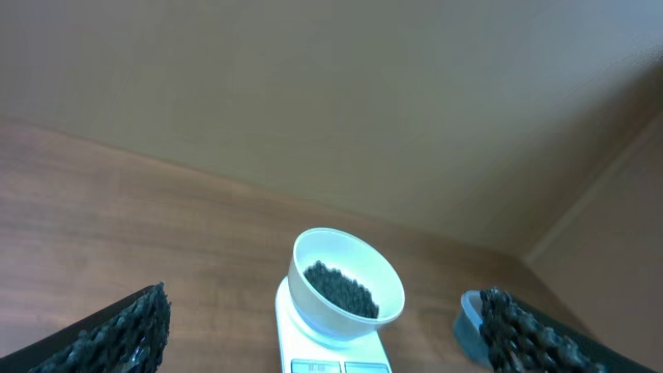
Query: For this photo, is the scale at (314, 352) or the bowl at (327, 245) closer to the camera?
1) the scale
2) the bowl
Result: 1
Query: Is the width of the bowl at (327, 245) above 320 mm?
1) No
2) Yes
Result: 1
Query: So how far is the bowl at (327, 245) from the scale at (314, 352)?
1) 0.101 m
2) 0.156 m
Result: 2
